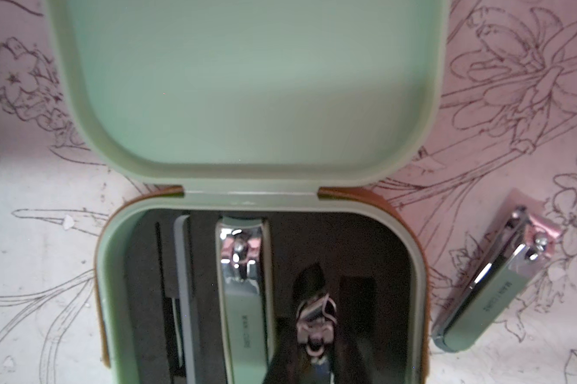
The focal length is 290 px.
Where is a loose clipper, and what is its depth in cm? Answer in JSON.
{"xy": [492, 296], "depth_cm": 9.9}
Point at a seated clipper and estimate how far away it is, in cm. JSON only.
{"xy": [246, 310], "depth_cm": 10.0}
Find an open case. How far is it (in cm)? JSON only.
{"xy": [257, 58], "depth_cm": 9.8}
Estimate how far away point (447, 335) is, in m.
0.108
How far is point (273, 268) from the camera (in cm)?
10.2
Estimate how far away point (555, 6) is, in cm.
9.0
